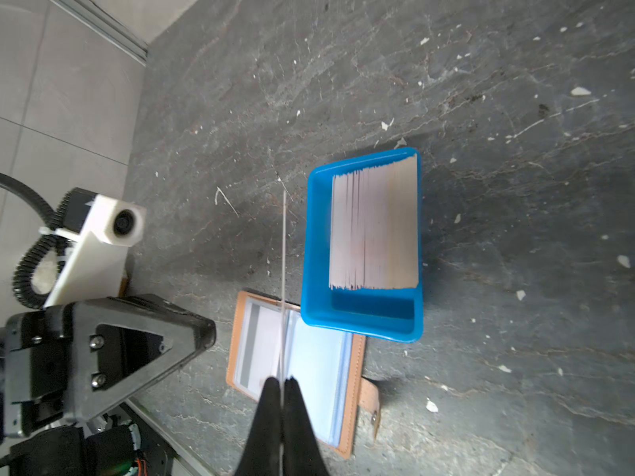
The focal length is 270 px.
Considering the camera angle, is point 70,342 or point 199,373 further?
point 199,373

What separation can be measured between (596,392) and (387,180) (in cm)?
16.8

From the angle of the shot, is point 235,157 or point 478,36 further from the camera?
point 235,157

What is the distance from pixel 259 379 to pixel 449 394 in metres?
0.178

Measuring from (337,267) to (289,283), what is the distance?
99mm

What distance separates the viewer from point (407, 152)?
20.7cm

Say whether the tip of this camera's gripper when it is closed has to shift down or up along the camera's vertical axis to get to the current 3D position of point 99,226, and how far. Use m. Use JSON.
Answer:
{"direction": "up", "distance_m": 0.058}

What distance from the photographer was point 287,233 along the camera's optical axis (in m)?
0.307

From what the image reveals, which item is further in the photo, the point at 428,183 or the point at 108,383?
the point at 428,183

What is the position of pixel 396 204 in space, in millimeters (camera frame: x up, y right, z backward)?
(23, 54, -198)

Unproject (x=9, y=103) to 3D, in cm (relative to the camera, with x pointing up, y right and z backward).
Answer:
(24.3, -59.3, -44.1)

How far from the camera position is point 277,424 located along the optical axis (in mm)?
71

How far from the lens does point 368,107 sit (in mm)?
280

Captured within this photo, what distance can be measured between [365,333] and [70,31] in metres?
0.815

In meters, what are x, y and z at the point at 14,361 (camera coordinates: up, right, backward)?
(-0.065, -0.170, -0.129)

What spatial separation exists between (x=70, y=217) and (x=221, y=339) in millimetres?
219

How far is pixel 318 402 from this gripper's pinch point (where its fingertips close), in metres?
0.181

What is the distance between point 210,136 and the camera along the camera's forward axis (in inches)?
16.34

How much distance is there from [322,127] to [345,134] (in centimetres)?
3.2

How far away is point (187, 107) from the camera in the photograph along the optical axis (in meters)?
0.468

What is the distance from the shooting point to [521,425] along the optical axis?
0.190 metres

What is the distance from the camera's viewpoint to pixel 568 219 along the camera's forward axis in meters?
0.196

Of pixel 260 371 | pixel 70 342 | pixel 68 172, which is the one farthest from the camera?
pixel 68 172

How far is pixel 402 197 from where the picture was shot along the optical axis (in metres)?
0.196

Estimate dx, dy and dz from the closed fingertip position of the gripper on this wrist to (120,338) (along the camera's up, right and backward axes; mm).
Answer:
(-11, -118, -66)

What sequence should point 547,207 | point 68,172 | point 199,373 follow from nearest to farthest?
point 547,207 < point 199,373 < point 68,172

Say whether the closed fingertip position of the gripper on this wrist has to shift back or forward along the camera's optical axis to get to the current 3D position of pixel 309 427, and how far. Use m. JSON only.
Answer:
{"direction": "back", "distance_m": 0.024}
